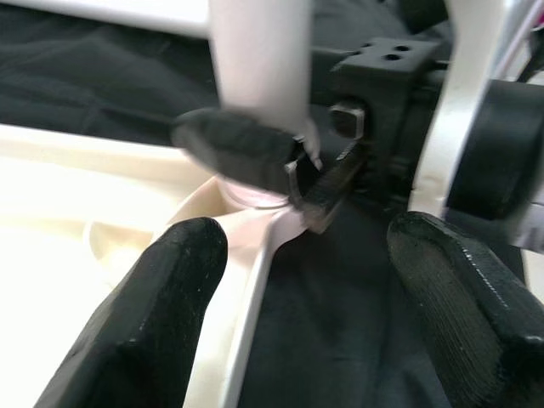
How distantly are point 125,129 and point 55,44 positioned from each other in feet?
0.536

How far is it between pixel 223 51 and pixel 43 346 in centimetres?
15.3

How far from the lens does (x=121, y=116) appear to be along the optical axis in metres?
0.266

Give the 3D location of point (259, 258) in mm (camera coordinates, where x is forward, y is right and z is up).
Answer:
(164, -6, -26)

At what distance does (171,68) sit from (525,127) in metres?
0.277

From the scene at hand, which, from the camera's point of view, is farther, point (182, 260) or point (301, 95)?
point (301, 95)

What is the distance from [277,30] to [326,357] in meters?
0.139

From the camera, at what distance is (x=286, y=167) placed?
0.115 metres

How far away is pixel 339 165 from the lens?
12.8 centimetres

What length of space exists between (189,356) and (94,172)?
0.610 ft

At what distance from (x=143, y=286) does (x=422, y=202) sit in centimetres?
9.0

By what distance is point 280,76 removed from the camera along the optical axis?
13.1 cm

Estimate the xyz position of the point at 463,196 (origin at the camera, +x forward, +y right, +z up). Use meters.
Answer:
(0.107, 0.060, 0.002)

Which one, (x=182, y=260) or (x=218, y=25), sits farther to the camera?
(x=218, y=25)

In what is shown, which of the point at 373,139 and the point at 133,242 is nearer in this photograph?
the point at 373,139

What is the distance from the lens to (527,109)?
0.097 m

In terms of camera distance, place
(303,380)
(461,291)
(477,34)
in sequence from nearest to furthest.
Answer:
(461,291), (477,34), (303,380)

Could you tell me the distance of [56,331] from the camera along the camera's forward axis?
0.531ft

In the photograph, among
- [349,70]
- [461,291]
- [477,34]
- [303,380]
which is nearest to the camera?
[461,291]

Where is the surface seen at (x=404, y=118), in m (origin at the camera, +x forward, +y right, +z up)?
(0.113, 0.043, 0.028)

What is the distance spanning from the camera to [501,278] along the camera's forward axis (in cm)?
6.2

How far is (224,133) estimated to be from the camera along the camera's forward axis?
0.427 feet

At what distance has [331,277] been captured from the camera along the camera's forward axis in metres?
0.181
